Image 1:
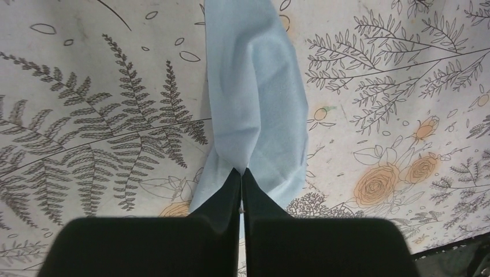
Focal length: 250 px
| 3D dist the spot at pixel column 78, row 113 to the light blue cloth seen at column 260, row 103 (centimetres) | 9.1 |
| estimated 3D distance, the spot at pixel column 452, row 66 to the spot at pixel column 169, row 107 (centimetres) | 18.0 |
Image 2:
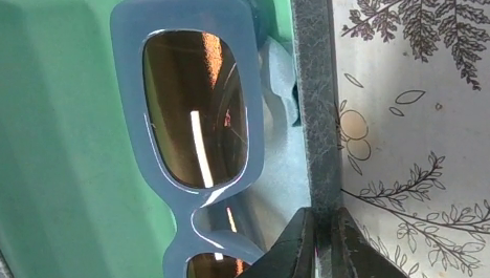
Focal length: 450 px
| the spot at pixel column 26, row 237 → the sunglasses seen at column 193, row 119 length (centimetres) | 6.2 |
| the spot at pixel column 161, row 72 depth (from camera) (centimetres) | 14.2 |
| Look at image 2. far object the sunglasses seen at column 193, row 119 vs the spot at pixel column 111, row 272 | spot at pixel column 111, row 272 |
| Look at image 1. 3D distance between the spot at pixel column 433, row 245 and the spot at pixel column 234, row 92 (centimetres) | 27.7 |
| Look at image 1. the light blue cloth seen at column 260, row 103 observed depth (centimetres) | 13.6 |
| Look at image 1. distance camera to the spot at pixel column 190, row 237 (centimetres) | 3.3 |
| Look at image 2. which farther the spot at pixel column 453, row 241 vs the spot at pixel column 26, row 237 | spot at pixel column 26, row 237 |
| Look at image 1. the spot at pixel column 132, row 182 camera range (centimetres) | 14.4 |
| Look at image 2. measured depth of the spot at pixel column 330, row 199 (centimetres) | 14.2 |
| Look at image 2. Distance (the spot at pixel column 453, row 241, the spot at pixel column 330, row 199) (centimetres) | 4.0 |
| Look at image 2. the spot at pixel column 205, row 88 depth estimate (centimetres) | 14.0 |
